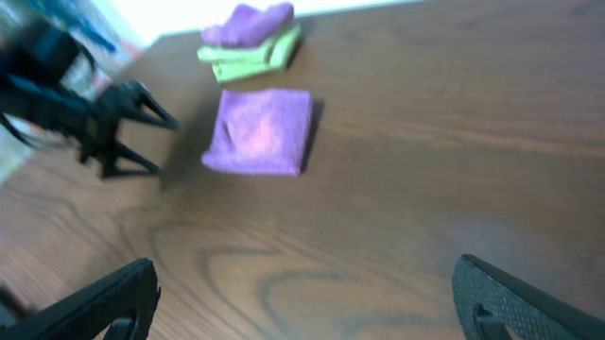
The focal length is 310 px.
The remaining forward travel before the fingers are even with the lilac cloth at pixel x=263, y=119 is 35.0 cm.
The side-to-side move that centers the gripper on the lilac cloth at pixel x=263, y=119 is 5.4 cm to the left.
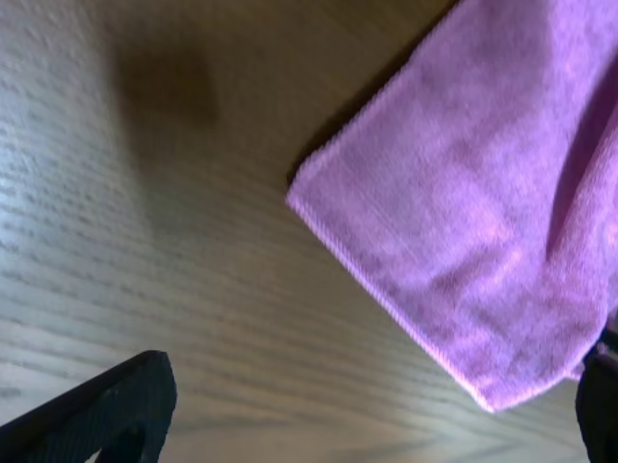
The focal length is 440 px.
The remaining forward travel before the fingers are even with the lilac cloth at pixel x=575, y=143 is 14.1 cm.
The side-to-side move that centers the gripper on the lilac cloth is 10.1 cm to the right.
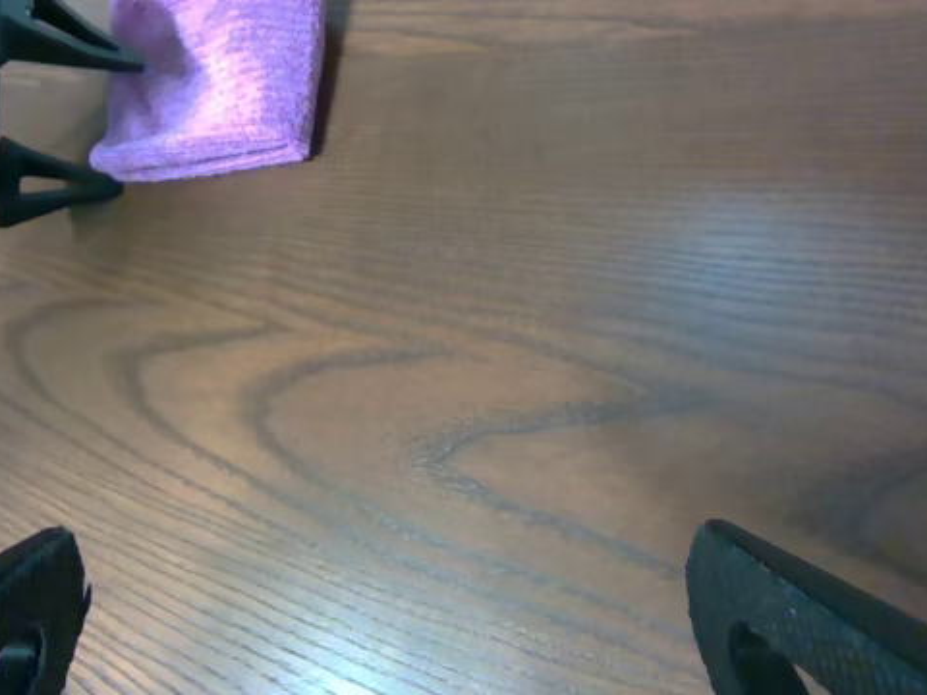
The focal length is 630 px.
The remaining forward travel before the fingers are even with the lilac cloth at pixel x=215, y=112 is 31.6 cm.
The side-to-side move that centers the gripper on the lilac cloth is 9.5 cm to the left.
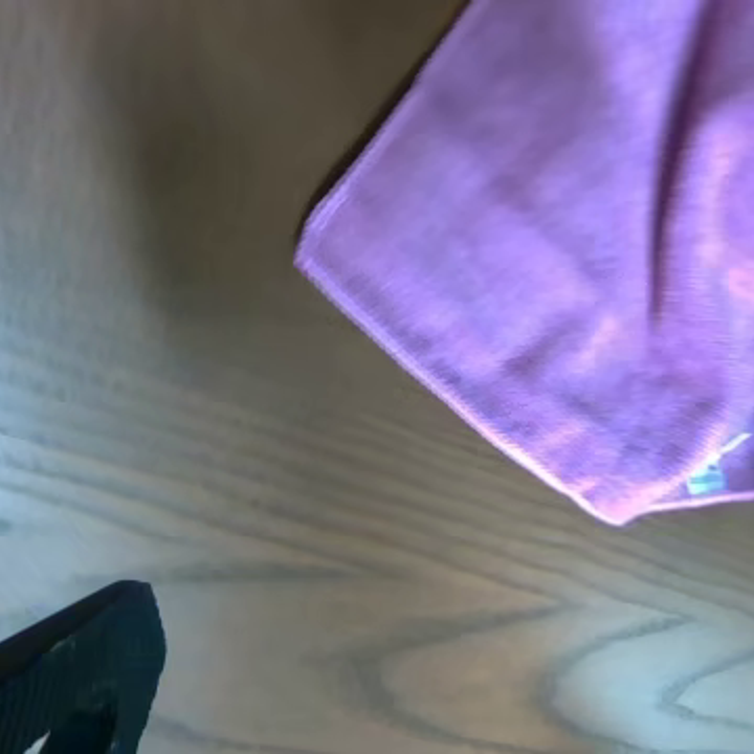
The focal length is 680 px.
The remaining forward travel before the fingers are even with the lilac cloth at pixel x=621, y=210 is 19.1 cm.
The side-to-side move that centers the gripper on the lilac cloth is 6.0 cm to the right.
